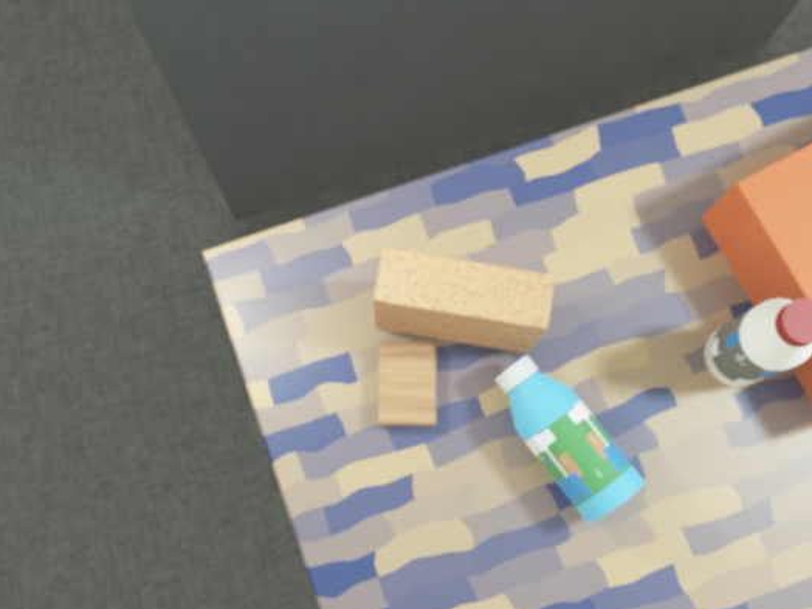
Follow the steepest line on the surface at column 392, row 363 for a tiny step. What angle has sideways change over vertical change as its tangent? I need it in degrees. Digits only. 90
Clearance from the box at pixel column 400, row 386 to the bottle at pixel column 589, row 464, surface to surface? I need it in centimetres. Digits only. 4.5
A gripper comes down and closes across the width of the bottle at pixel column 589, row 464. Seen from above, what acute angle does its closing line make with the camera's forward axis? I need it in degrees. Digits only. 53
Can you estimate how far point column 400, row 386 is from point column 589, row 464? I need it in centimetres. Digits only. 15.1
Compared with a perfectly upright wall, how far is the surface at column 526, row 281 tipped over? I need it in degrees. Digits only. 90
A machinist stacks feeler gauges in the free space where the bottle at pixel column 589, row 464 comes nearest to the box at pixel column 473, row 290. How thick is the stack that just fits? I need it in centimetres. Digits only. 0.7
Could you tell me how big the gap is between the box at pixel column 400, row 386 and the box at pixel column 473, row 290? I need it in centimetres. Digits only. 0.6
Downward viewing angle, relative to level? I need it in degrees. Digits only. 77
